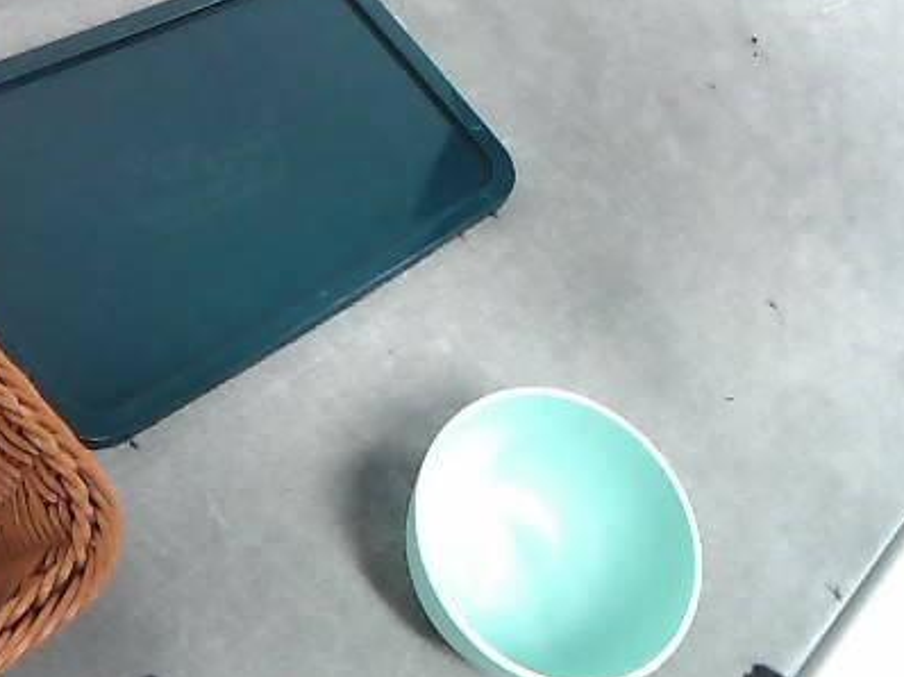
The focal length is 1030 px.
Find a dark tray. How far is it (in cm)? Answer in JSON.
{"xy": [182, 180], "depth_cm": 44.8}
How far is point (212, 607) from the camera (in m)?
0.384
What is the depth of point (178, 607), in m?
0.379
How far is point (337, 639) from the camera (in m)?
0.398
